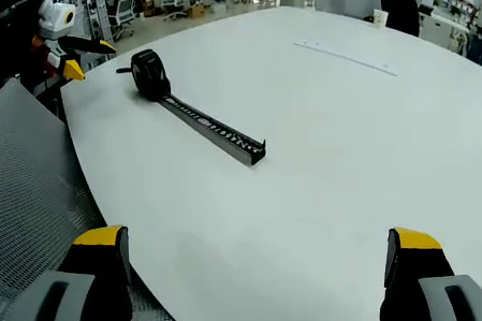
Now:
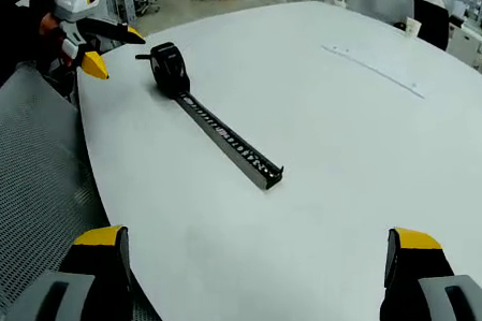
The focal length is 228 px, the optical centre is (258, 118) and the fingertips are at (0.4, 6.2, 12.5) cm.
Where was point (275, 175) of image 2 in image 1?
[258, 150]
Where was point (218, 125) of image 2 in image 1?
[200, 116]
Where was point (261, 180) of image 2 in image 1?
[246, 157]
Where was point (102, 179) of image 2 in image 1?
[93, 180]
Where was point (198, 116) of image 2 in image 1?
[180, 112]
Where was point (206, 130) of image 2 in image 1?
[189, 123]
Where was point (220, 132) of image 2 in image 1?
[203, 122]
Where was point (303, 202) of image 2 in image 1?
[289, 173]
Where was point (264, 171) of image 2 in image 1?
[248, 148]
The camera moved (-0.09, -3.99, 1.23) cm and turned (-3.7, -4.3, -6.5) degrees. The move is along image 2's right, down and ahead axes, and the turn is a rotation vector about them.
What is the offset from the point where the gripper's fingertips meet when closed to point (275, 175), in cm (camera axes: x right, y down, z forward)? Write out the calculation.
In image 1: (258, 150)
Lens distortion: small
Corrected for the turn = (258, 150) rotated by (3.7, 4.3, 6.5) degrees = (272, 136)
Parallax in y = 136 - 175 = -39 px
Pixels from centre = 136 - 118 = 18 px
Depth = (focal length · move down - pixels from centre · move ahead) / parallax = (228 · (-3.99) - 18 · 1.23) / (-39) = (-909.72 - 22.14) / (-39) = -931.86 / (-39) = 23.9 cm
Right of the camera = (x - centre x) · depth / focal length = (275 - 258) · 23.9 / 228 = 1.8 cm
Down from the camera = (y - centre y) · depth / focal length = (175 - 118) · 23.9 / 228 = 6.0 cm
Offset = (right, down, depth) - fingertips = (1.8, 6.0, 23.9) - (0.4, 6.2, 12.5) = (1.4, -0.2, 11.4) cm
Would the fingertips close on that exact spot? no
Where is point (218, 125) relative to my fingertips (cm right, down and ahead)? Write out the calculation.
In image 1: (200, 116)
Lens distortion: small
Corrected for the turn = (200, 116) rotated by (3.7, 4.3, 6.5) degrees = (219, 96)
Parallax in y = 96 - 125 = -29 px
Pixels from centre = 96 - 118 = -22 px
Depth = (focal length · move down - pixels from centre · move ahead) / parallax = (228 · (-3.99) - (-22) · 1.23) / (-29) = (-909.72 - (-27.06)) / (-29) = -882.66 / (-29) = 30.4 cm
Right of the camera = (x - centre x) · depth / focal length = (218 - 258) · 30.4 / 228 = -5.3 cm
Down from the camera = (y - centre y) · depth / focal length = (125 - 118) · 30.4 / 228 = 0.9 cm
Offset = (right, down, depth) - fingertips = (-5.3, 0.9, 30.4) - (0.4, 6.2, 12.5) = (-5.7, -5.3, 17.9) cm
Would the fingertips close on that exact spot? no
